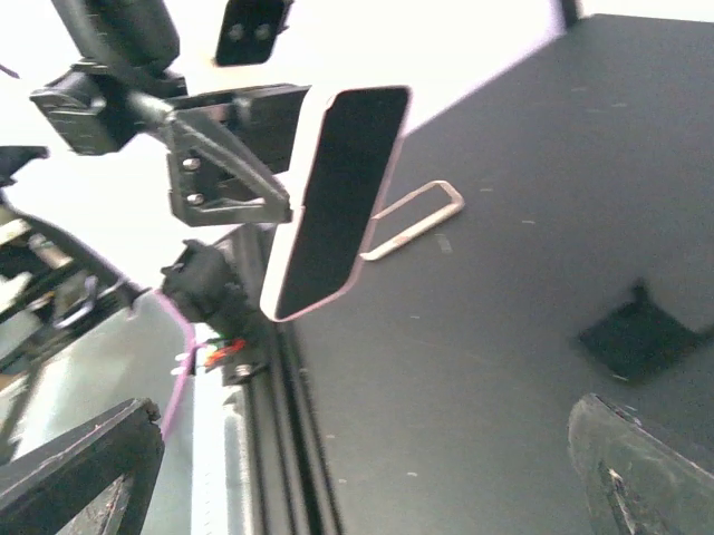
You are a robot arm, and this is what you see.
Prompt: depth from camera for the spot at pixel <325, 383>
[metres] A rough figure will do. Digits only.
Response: 0.50

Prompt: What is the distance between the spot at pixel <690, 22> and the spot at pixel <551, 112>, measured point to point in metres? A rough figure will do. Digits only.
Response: 0.22

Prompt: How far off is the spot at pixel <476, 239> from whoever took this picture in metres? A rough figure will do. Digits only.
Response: 0.53

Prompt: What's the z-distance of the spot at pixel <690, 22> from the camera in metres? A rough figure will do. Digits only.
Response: 0.62

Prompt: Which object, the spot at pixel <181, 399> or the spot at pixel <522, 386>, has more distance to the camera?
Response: spot at pixel <181, 399>

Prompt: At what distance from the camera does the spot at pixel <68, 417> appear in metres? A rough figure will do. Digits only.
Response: 0.72

